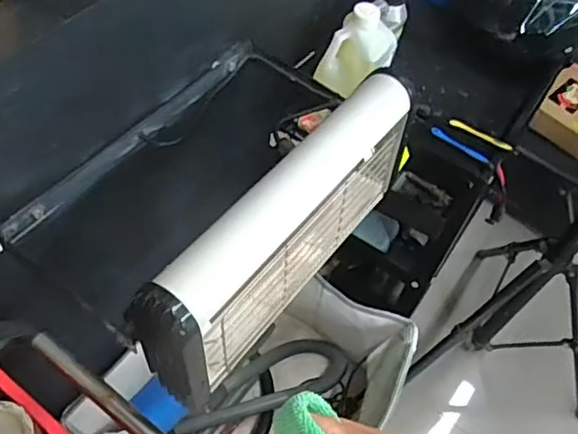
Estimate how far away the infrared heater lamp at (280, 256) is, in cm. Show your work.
Edge pixels: (401, 82), (151, 372)
Actual size: about 42.7 cm
Size in the image = sqrt((401 - 151)^2 + (372 - 82)^2) = 383 px
Focal length: about 580 px
Depth = focal length * actual size / size in the image = 580 * 42.7 / 383 = 64.7 cm
